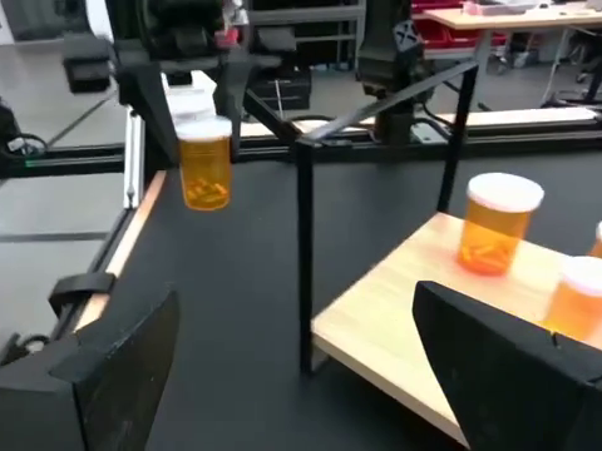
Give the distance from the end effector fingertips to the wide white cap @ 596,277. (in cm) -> about 19.6 centimetres
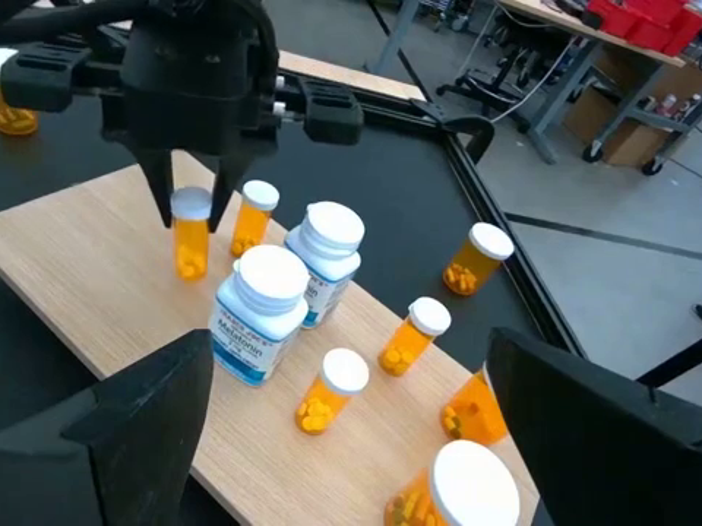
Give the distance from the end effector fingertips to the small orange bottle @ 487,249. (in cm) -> about 38.6 centimetres
